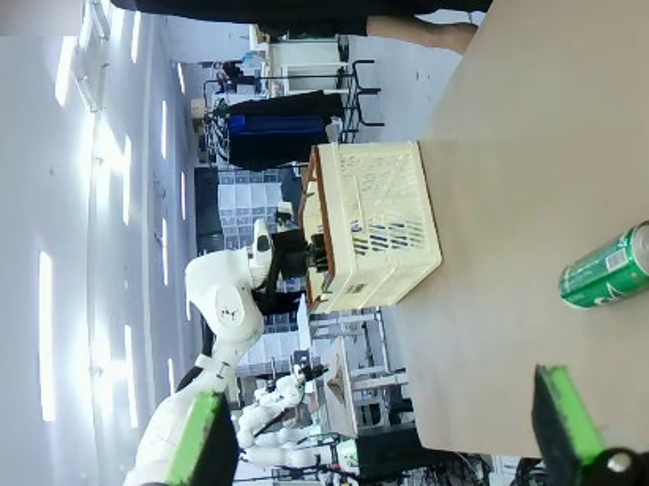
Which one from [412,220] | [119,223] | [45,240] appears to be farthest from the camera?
[119,223]

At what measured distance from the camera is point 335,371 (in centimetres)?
312.5

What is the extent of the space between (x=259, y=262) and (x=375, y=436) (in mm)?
2213

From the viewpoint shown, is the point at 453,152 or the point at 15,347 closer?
the point at 453,152

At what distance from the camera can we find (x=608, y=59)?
484 millimetres

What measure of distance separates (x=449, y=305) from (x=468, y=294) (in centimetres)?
9.8

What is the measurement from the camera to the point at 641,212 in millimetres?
469

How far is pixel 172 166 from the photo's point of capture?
19.521ft

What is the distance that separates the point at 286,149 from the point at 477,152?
4894mm

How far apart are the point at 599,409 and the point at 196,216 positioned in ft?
17.534

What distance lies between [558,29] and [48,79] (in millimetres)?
3845

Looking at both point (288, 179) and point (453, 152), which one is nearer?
point (453, 152)

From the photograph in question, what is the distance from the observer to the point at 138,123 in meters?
5.156

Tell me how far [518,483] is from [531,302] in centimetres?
45.6

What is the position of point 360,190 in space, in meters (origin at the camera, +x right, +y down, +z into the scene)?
(0.066, -0.097, 1.040)

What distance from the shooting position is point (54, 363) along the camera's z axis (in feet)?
11.168

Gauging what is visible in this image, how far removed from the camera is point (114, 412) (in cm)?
410.5

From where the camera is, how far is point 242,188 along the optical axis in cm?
569.2

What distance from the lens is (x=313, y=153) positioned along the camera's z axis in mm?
1077

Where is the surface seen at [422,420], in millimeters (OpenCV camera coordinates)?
(215, 407, 1241)

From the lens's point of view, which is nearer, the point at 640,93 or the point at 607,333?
the point at 640,93

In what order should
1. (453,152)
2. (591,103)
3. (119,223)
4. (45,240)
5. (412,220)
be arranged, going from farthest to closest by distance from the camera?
(119,223)
(45,240)
(412,220)
(453,152)
(591,103)

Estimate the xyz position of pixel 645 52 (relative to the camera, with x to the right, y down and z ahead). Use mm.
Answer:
(284, -168, 430)
